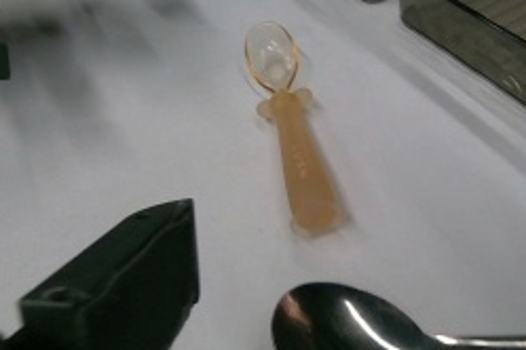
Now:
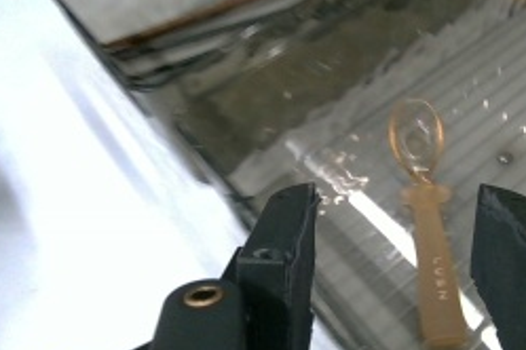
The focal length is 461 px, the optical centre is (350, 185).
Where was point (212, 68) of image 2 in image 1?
out of view
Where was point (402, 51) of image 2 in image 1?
out of view
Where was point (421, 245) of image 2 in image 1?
out of view
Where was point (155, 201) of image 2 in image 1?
[322, 12]
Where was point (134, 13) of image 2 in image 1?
out of view
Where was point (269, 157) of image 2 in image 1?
out of view
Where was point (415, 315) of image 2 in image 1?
out of view
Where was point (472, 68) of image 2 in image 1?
out of view
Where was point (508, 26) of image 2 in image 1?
out of view
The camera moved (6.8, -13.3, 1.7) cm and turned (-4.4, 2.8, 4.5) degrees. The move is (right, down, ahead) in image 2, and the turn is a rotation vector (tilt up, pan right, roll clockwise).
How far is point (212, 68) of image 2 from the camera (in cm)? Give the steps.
In image 1: out of view, so can't triangulate
Estimated depth ~ 20.3 cm
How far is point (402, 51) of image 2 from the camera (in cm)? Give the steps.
In image 1: out of view, so can't triangulate
Estimated depth ~ 29.2 cm
